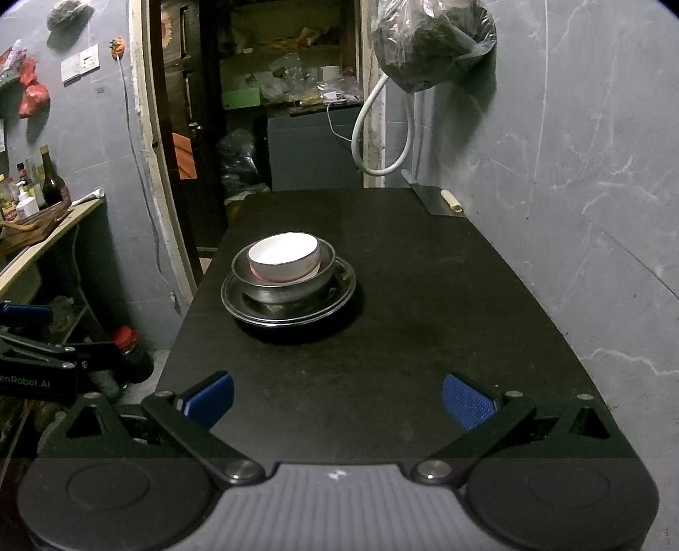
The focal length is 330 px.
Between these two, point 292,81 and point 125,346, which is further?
point 292,81

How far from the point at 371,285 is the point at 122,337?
1.167 m

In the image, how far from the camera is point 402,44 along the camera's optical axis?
48.6cm

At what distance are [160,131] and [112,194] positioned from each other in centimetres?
28.0

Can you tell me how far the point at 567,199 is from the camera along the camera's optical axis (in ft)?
1.078

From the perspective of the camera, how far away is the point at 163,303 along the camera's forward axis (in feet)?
3.965

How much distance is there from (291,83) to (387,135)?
1328mm

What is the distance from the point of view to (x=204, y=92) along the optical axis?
1.475 meters

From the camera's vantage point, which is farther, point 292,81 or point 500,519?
point 292,81

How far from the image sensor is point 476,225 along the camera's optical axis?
60.2cm

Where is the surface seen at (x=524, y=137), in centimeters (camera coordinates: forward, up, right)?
(40.1, 20.9, 27.4)

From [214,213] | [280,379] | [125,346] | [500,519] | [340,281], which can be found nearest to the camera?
[500,519]

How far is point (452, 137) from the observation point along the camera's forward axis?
666 mm

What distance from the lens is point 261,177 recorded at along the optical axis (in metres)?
1.871

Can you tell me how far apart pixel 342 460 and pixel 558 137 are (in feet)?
1.442

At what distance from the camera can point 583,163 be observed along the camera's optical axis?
28.7cm

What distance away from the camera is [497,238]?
20.64 inches

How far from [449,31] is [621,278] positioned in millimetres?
437

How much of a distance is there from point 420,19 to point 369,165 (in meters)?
0.609

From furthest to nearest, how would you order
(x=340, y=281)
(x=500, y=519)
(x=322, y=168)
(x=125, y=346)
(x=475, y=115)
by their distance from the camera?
(x=322, y=168), (x=125, y=346), (x=475, y=115), (x=340, y=281), (x=500, y=519)

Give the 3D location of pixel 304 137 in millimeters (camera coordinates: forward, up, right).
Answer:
(1280, 581, -146)

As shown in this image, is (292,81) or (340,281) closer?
(340,281)

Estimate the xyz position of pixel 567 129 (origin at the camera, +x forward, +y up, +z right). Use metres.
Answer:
(0.302, 0.185, 0.279)
